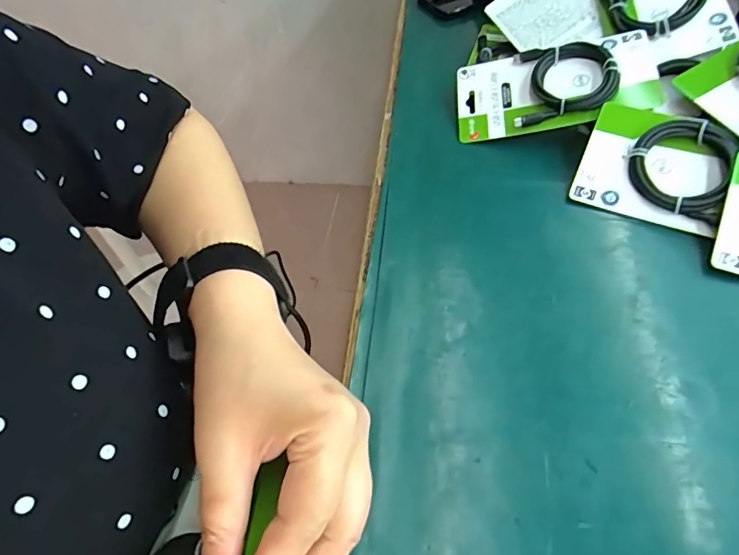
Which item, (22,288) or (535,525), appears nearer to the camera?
(22,288)

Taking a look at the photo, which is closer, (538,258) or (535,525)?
(535,525)

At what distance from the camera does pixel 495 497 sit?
276 millimetres

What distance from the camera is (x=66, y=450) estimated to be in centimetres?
17.9

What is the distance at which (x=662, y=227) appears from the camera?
0.398 metres

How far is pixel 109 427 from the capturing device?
19.3cm

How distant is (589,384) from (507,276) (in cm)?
9.8

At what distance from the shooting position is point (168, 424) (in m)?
0.218

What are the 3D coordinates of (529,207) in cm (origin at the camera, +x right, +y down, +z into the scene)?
(13.9, -6.1, 41.4)

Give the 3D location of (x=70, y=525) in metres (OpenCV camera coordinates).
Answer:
(-0.111, 0.092, 0.177)

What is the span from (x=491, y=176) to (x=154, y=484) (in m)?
0.363

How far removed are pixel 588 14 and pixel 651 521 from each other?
482 millimetres

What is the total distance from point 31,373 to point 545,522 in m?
0.262

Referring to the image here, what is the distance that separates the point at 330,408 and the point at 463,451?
139 mm

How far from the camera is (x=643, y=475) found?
27.8 cm

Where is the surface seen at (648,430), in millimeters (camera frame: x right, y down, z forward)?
(171, 94, 292)

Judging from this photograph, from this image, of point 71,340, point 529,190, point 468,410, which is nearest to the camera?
point 71,340

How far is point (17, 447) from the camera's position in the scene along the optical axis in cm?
16.6

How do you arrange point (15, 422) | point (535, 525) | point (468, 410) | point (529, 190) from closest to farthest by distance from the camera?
point (15, 422)
point (535, 525)
point (468, 410)
point (529, 190)

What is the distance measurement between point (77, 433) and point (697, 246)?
0.431 m

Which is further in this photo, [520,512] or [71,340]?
[520,512]

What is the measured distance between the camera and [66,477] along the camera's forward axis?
17.7 cm

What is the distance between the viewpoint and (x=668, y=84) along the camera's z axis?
17.14 inches
